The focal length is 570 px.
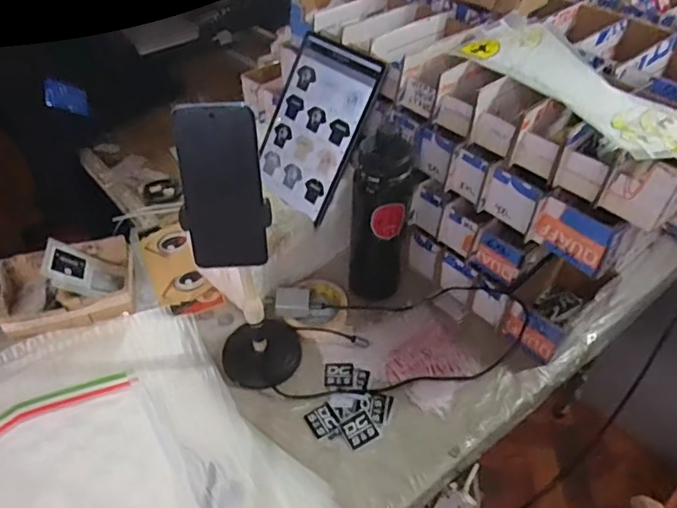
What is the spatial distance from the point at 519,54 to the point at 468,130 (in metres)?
0.145

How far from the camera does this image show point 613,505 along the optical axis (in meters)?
1.452

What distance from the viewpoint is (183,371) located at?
0.770 meters

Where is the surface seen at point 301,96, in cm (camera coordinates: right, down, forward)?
(-5.6, -24.0, 86.6)

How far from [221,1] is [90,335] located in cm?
121.2

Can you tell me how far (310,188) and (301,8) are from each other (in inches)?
11.34

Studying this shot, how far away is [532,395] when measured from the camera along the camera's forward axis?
0.757 meters

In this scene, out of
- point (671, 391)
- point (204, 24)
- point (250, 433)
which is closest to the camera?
point (250, 433)

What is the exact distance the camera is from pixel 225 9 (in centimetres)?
169.6

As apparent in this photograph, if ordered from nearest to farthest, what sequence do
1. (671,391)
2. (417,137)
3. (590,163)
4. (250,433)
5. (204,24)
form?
(590,163), (250,433), (417,137), (671,391), (204,24)

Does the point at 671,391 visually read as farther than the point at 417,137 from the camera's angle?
Yes

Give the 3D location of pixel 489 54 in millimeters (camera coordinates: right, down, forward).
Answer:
(202, -268, 761)

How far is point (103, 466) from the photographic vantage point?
657mm

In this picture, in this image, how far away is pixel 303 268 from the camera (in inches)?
33.82

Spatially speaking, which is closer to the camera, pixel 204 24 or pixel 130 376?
pixel 130 376

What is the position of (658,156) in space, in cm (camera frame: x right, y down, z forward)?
(33.2, -10.2, 59.0)

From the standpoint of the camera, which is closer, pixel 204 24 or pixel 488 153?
pixel 488 153

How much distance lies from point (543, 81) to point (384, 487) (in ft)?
1.789

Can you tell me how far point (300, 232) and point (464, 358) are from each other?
295mm

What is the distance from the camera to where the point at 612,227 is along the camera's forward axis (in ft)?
2.086

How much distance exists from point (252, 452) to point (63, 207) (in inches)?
38.45

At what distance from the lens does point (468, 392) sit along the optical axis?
2.478ft

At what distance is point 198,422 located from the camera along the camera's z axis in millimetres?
714
